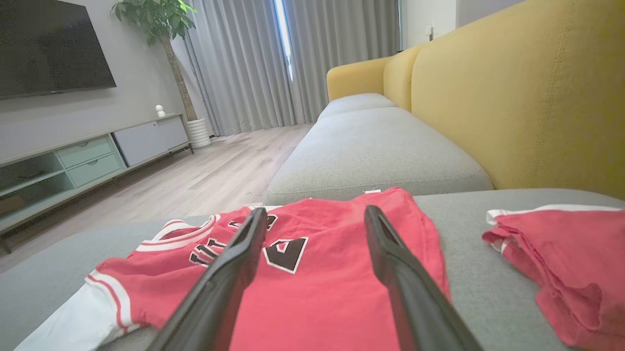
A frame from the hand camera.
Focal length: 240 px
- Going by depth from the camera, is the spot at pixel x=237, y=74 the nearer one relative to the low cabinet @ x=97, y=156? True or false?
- False.
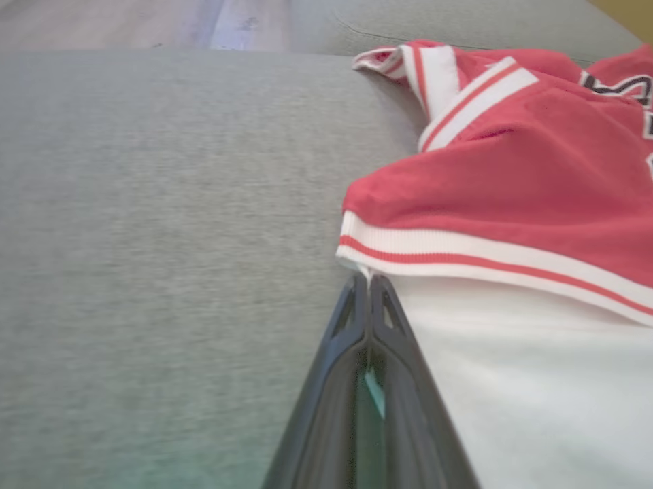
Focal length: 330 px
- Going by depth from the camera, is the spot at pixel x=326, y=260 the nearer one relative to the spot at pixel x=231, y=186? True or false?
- True.
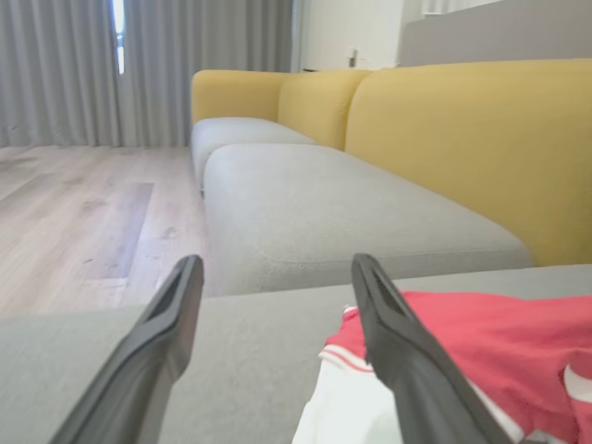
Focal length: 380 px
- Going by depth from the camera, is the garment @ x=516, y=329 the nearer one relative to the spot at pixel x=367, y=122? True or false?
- True.
